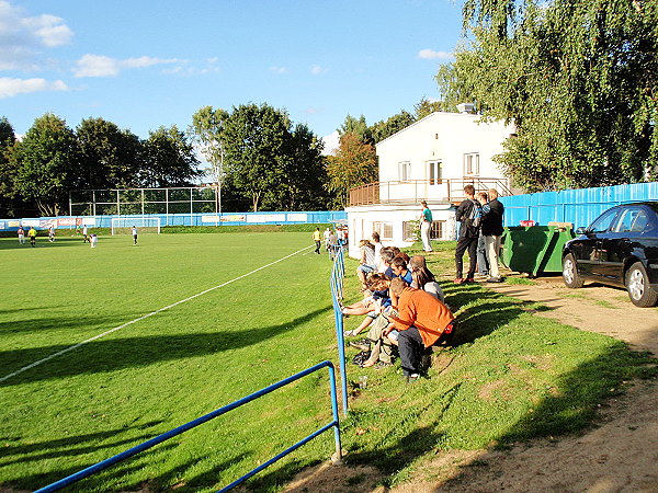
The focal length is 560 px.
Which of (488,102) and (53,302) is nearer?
(53,302)

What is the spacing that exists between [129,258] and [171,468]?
27.2 metres

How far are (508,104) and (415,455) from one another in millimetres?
18160

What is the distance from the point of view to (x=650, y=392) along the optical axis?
4.93m

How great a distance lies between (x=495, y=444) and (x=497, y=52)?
55.8 ft

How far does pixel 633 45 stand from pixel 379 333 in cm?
1362

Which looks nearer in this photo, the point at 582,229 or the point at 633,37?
the point at 582,229

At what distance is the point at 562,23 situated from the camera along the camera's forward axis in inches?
639

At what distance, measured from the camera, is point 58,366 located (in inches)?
367

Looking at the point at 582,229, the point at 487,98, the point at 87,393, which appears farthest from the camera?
the point at 487,98

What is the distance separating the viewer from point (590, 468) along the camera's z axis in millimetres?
3914

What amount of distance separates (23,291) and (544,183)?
963 inches

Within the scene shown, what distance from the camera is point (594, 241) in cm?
1002

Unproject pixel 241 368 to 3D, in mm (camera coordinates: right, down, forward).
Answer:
(-1436, 2014, 9156)

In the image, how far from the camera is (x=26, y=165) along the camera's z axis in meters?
78.8

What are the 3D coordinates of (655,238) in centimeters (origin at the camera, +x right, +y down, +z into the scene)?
(478, -12, 815)

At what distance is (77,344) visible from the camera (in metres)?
10.8

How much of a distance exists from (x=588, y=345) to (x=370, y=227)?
79.7 ft

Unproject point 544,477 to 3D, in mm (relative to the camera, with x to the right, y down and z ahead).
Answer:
(1529, 1638, 3943)

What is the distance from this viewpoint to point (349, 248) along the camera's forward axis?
31.3m

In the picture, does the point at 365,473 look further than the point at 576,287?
No

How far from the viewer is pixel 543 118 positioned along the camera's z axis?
17.9 meters

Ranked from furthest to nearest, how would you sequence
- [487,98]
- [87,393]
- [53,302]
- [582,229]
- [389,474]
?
[487,98] > [53,302] > [582,229] > [87,393] > [389,474]
